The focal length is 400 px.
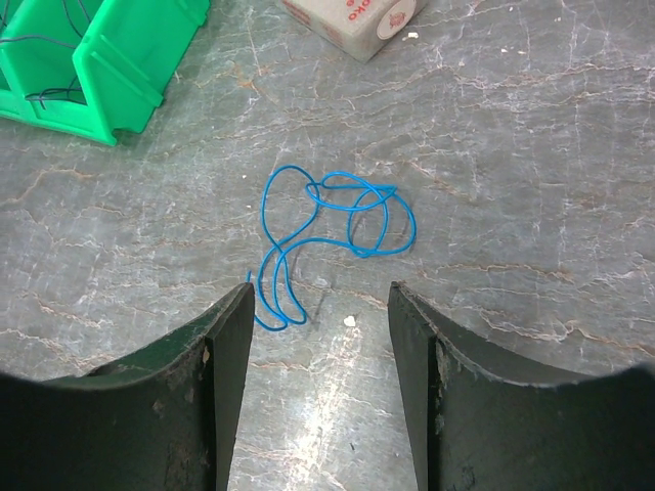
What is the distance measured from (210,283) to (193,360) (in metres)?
0.198

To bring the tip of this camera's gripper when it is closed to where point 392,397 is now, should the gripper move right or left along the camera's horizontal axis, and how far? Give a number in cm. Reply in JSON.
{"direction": "right", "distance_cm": 3.7}

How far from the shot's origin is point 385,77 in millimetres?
275

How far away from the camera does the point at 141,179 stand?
1.099 feet

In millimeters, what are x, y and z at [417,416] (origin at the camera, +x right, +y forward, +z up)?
(24, 106, -46)

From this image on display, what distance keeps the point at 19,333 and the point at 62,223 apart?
99 mm

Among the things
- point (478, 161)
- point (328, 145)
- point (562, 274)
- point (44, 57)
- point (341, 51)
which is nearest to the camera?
point (562, 274)

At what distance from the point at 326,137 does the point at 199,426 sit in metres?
0.226

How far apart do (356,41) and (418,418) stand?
0.805 ft

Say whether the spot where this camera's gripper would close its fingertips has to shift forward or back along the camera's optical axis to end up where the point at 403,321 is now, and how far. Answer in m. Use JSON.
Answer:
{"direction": "back", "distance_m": 0.027}

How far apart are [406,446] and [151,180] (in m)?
0.274

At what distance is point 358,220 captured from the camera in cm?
24.7

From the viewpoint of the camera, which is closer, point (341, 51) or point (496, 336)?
point (496, 336)

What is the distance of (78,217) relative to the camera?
35.1cm

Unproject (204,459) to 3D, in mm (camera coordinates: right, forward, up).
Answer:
(-26, 86, -46)

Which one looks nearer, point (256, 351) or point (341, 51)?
point (256, 351)

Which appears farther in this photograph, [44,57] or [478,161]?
[44,57]

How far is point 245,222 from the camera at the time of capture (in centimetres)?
27.9

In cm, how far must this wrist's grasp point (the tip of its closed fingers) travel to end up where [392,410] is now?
9.4

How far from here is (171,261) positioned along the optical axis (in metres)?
0.293

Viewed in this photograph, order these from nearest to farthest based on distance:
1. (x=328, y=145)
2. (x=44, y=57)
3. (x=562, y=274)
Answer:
(x=562, y=274) → (x=328, y=145) → (x=44, y=57)

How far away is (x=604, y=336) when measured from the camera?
0.595 feet

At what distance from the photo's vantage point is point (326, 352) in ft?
0.747

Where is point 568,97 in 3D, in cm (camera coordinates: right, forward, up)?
(13.7, 22.3, 8.4)

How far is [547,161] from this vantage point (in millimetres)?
216

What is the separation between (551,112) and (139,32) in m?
0.311

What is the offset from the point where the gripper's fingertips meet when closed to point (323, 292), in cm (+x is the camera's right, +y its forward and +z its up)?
(0.1, 9.1, -0.9)
